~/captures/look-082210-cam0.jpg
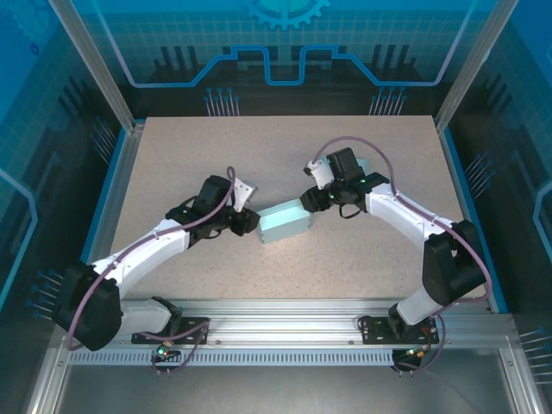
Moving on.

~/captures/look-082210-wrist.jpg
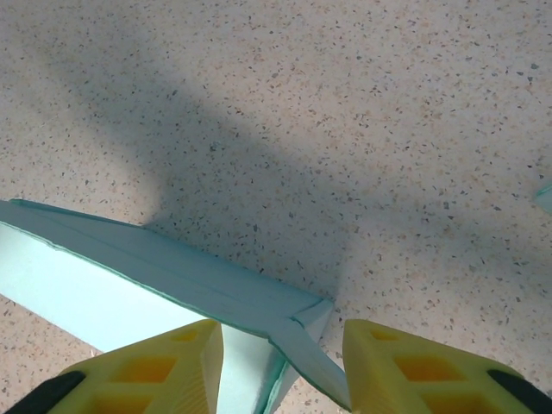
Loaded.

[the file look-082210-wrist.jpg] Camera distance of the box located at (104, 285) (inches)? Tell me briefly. Estimated at 5.2 inches.
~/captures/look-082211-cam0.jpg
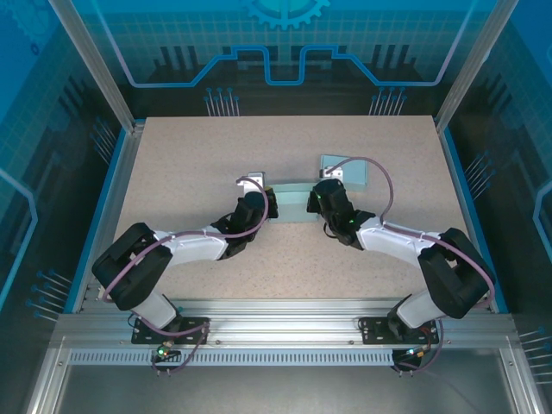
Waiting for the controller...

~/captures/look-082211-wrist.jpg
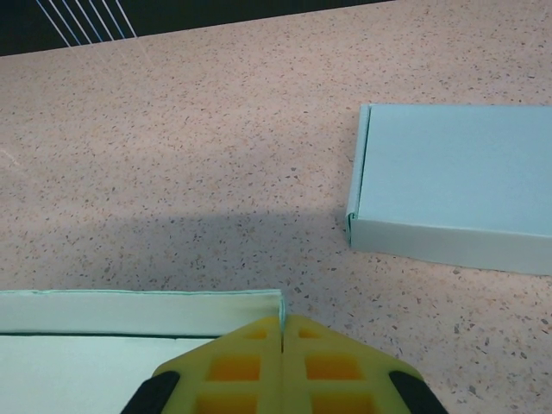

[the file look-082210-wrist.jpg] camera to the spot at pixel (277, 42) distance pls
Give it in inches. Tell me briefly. Approximately 10.4 inches.
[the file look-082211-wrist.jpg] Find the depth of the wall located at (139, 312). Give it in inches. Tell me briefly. Roughly 4.8 inches.
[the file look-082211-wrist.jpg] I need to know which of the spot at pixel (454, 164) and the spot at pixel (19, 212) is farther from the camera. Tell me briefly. The spot at pixel (19, 212) lies farther out.
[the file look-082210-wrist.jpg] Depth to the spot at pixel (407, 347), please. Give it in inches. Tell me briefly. 2.8 inches from the camera.
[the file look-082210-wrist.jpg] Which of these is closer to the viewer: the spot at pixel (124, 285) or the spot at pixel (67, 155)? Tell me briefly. The spot at pixel (124, 285), it seems.
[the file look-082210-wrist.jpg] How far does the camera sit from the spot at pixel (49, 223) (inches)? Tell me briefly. The spot at pixel (49, 223) sits about 5.6 inches away.
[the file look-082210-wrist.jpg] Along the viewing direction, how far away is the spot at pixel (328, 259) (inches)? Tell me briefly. It's 8.6 inches away.
